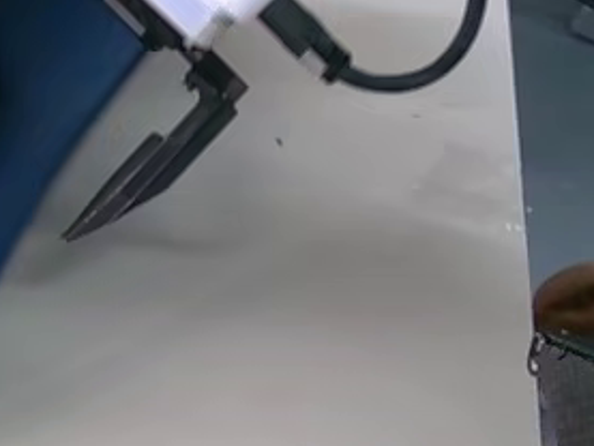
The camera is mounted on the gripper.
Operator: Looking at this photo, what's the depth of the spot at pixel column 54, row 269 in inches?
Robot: 13 inches
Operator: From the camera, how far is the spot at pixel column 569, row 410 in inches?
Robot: 4 inches
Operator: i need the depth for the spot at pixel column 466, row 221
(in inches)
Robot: 17 inches
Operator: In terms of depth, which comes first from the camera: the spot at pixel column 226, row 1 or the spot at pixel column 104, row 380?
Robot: the spot at pixel column 226, row 1
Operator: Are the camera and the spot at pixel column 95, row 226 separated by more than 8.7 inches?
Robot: yes
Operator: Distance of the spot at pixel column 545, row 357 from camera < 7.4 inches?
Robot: yes
